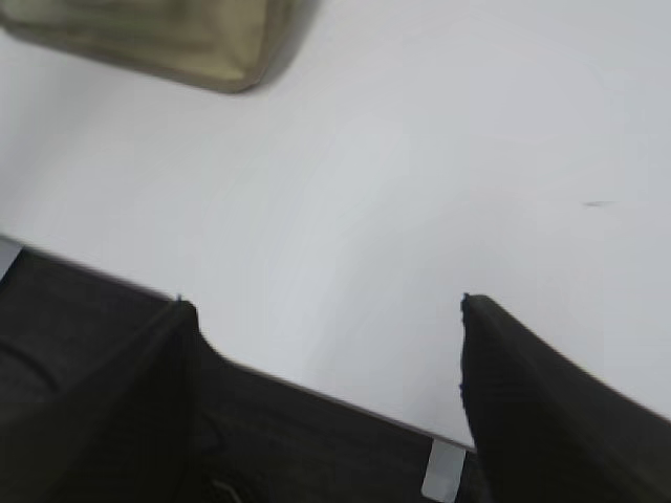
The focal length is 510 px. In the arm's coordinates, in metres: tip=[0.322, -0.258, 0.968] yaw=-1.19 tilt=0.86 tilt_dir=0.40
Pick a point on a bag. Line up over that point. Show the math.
Bag: at (190, 43)
Going straight down, the gripper lands at: (335, 452)
Error right in the picture ≈ -0.099 m
Error up in the picture ≈ 0.252 m
Picture right, in the arm's axes = (cos(yaw), sin(yaw)) = (cos(-1.19), sin(-1.19)) = (0.372, -0.928)
Picture up, in the arm's axes = (-sin(yaw), cos(yaw)) = (0.928, 0.372)
Move = error right × picture right + error up × picture up = -0.099 × (0.372, -0.928) + 0.252 × (0.928, 0.372) = (0.197, 0.186) m
New position = tip + move = (0.322, -0.258) + (0.197, 0.186) = (0.519, -0.072) m
Distance to move = √(0.197² + 0.186²) = 0.271 m
Lined up before the move (within 0.02 m)? 0.271 ≥ 0.02, so no
